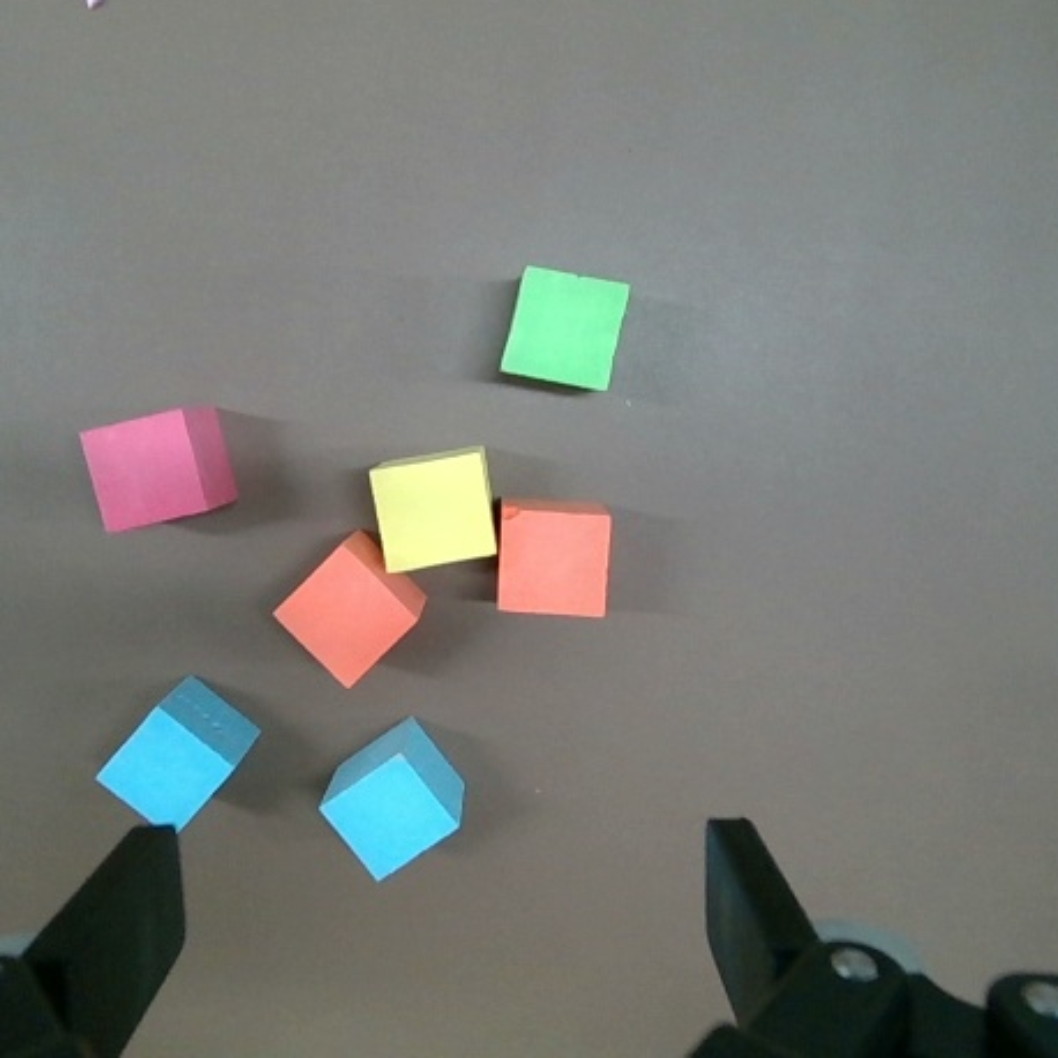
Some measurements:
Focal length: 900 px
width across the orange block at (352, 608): 6.5 cm
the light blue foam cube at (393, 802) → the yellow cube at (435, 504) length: 18.0 cm
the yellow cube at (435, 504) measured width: 6.5 cm
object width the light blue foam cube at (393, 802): 7.8 cm
